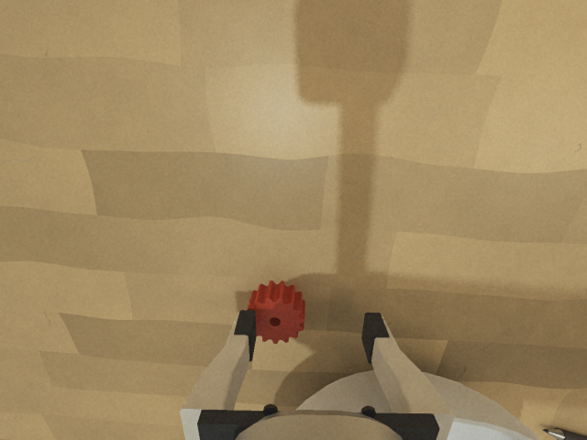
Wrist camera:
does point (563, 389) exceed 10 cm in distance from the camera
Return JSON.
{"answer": true}
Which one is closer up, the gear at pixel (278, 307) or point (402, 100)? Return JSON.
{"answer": "point (402, 100)"}
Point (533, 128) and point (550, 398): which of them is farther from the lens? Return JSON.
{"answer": "point (550, 398)"}
